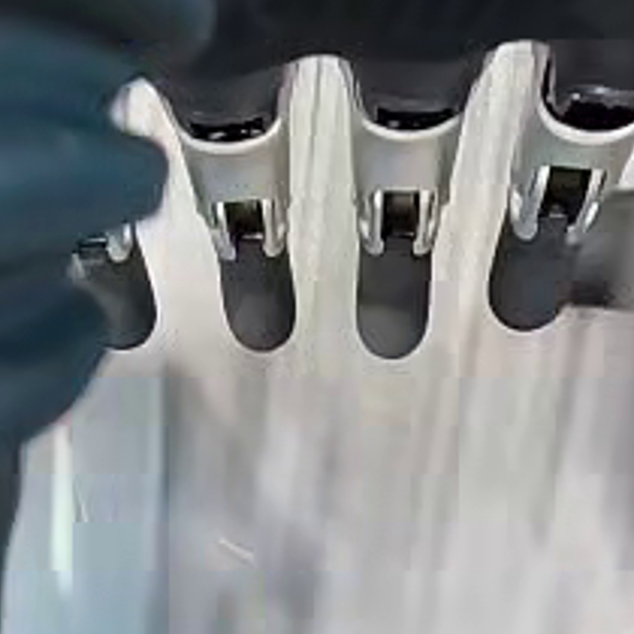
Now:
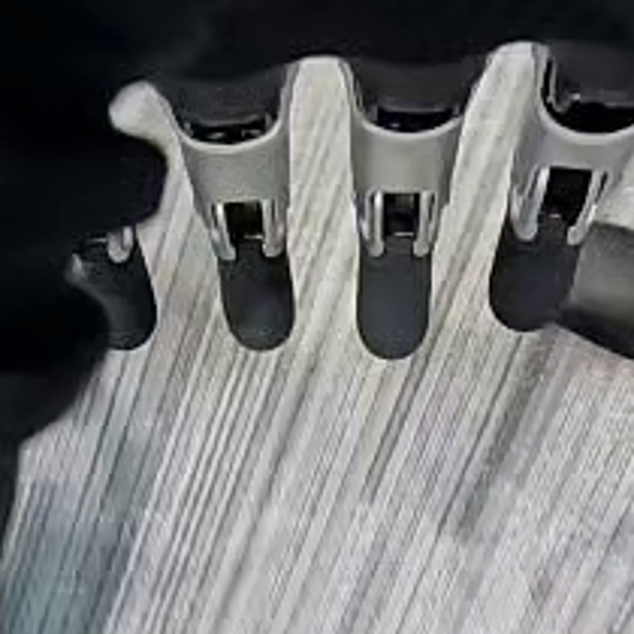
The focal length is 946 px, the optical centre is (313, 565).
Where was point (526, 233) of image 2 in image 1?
on the gripper
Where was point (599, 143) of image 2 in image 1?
on the gripper
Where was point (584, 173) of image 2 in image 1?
on the gripper
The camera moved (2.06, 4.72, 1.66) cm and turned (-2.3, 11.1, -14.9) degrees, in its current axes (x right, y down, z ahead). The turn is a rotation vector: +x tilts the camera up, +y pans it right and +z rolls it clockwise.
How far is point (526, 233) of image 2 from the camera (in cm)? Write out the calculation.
In image 1: it moves with the camera, so can't triangulate
Depth by eye ~ 16.3 cm
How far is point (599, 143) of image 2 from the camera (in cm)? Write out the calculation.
In image 1: it moves with the camera, so can't triangulate
Depth by eye ~ 13.4 cm
